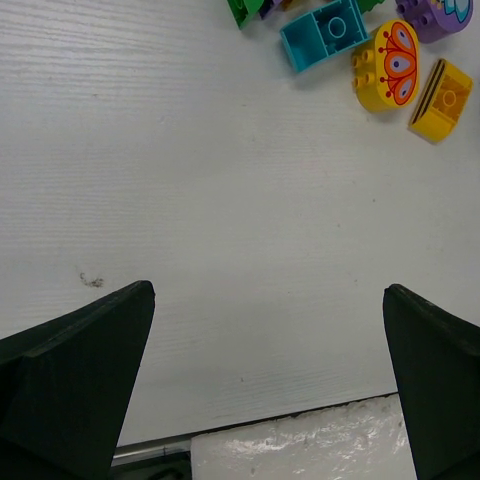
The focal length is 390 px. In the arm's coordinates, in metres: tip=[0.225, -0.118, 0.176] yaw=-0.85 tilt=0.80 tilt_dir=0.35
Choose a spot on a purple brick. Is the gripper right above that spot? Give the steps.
Purple brick: pixel (436, 19)
Going straight down, the gripper lands at: (198, 238)
Offset right in the picture ≈ 0.177 m
Offset up in the picture ≈ 0.167 m
Picture right, in the arm's axes = (cos(yaw), sin(yaw)) = (cos(-0.85), sin(-0.85)) = (0.660, -0.751)
Picture up, in the arm's axes = (-sin(yaw), cos(yaw)) = (0.751, 0.660)
Move = offset right * picture right + offset up * picture up = 0.177 * (0.660, -0.751) + 0.167 * (0.751, 0.660) = (0.242, -0.023) m
Goal = tip + move = (0.225, -0.118) + (0.242, -0.023) = (0.467, -0.141) m
Distance to move = sqrt(0.242^2 + (-0.023)^2) = 0.243 m
Lined up (within 0.02 m)? 0.243 >= 0.02, so no
